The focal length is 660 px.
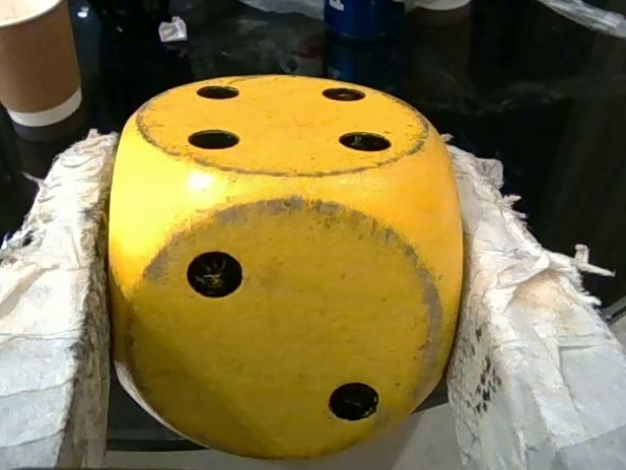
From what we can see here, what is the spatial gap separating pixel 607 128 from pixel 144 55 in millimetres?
349

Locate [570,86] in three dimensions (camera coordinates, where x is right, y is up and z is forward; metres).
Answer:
(0.182, 0.107, 0.494)

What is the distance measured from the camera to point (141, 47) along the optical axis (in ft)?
1.747

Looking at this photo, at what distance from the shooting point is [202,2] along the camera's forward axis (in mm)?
578

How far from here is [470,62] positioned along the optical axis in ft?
1.686

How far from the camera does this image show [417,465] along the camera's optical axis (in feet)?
2.444

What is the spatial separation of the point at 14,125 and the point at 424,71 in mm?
315

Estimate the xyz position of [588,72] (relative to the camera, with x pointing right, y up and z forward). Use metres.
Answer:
(0.198, 0.119, 0.504)

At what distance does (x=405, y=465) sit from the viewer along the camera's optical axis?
74.4 centimetres

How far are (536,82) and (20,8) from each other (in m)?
0.375

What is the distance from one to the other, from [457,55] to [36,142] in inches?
12.91

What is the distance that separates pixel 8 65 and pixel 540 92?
1.236 feet

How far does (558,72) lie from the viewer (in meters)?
0.505

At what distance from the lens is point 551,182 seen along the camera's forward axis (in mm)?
431

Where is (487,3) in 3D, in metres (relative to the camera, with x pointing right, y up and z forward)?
(0.145, 0.197, 0.570)

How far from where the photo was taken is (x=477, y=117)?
0.474 metres

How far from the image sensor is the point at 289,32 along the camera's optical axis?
0.545m

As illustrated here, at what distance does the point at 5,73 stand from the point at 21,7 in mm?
48
